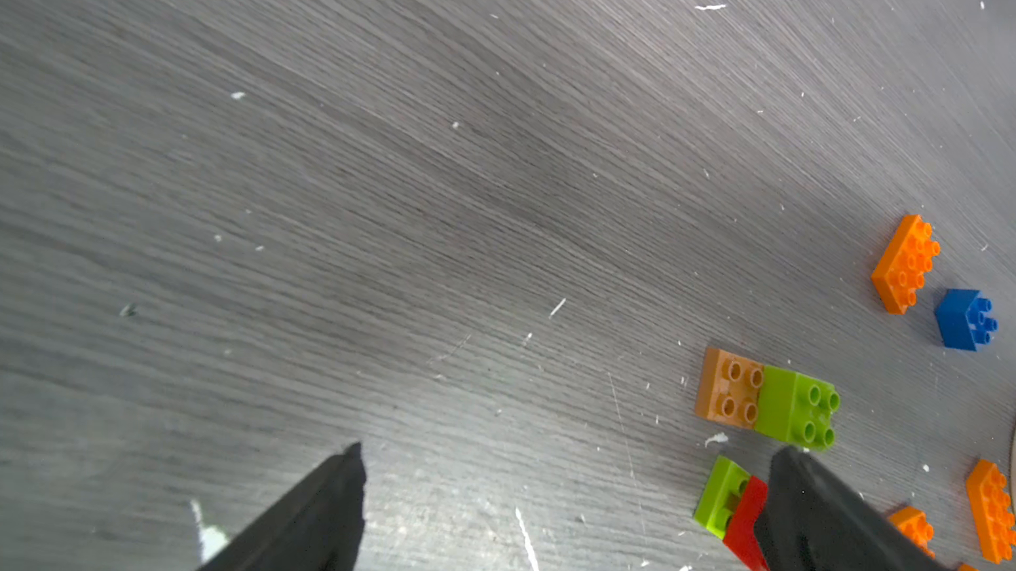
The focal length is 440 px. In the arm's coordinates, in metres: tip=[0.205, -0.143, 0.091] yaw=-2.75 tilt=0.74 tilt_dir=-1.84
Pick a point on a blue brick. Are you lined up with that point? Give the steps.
Blue brick: pixel (965, 321)
Spot straight below the gripper: (453, 395)
Gap right in the picture ≈ 0.372 m
Gap up in the picture ≈ 0.008 m
Picture right, in the arm's axes = (cos(yaw), sin(yaw)) = (cos(-2.75), sin(-2.75)) = (-0.924, -0.382)
Picture up, in the arm's axes = (-sin(yaw), cos(yaw)) = (0.382, -0.924)
Move = gap right * picture right + gap up * picture up = 0.372 * (-0.924, -0.382) + 0.008 * (0.382, -0.924) = (-0.341, -0.149) m
New position = tip + move = (0.205, -0.143) + (-0.341, -0.149) = (-0.136, -0.292) m
Length of the move = sqrt((-0.341)^2 + (-0.149)^2) = 0.372 m
Lined up (within 0.02 m)? 0.372 >= 0.02, so no
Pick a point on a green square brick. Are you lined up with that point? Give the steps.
Green square brick: pixel (799, 403)
Spot straight below the gripper: (453, 395)
Gap right in the picture ≈ 0.162 m
Gap up in the picture ≈ -0.017 m
Picture right, in the arm's axes = (cos(yaw), sin(yaw)) = (cos(-2.75), sin(-2.75)) = (-0.924, -0.382)
Picture up, in the arm's axes = (-sin(yaw), cos(yaw)) = (0.382, -0.924)
Move = gap right * picture right + gap up * picture up = 0.162 * (-0.924, -0.382) + (-0.017) * (0.382, -0.924) = (-0.156, -0.046) m
New position = tip + move = (0.205, -0.143) + (-0.156, -0.046) = (0.049, -0.189) m
Length of the move = sqrt((-0.156)^2 + (-0.046)^2) = 0.163 m
Lined up (within 0.02 m)? 0.163 >= 0.02, so no
